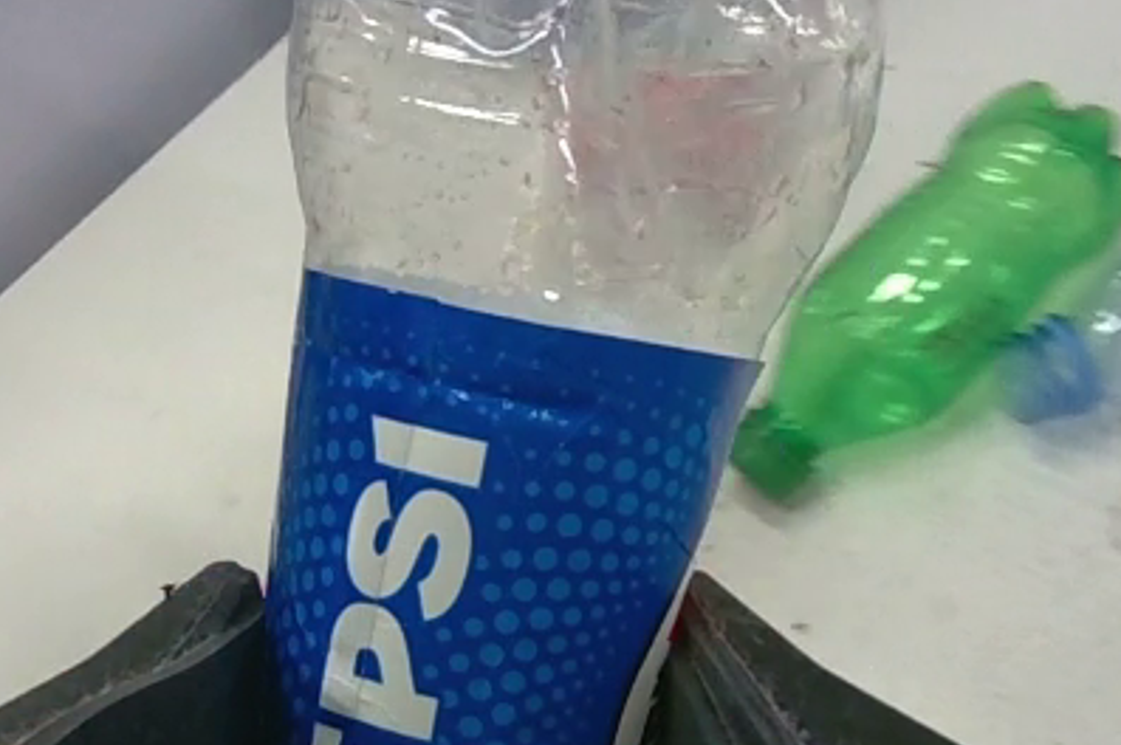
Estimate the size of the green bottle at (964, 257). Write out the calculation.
Actual span ≈ 15.9 cm
Edge pixels: (749, 477), (1108, 111)
Apparent span = √((1108 − 749)² + (477 − 111)²) = 513 px
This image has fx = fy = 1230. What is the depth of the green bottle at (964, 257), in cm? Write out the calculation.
Depth = focal length × actual span ÷ apparent span = 1230 × 15.9 ÷ 513 = 38.1 cm
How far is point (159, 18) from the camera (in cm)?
76.8
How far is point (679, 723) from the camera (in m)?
0.11
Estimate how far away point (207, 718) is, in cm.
10.6
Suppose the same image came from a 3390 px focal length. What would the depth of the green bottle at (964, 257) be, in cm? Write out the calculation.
Depth = focal length × actual span ÷ apparent span = 3390 × 15.9 ÷ 513 = 105.1 cm
